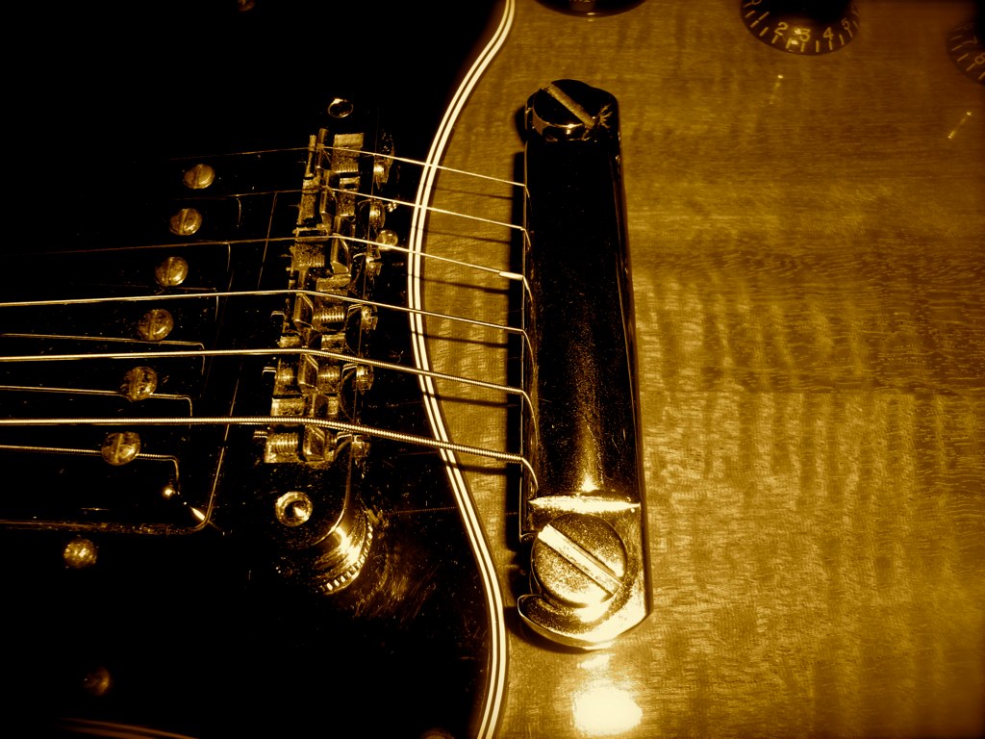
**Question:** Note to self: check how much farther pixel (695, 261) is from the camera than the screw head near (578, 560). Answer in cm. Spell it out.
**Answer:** four centimetres

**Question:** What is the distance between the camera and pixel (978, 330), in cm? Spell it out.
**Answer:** fourteen centimetres

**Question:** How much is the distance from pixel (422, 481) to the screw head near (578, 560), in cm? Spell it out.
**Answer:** three centimetres

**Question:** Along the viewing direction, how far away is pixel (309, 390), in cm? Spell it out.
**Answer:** twelve centimetres

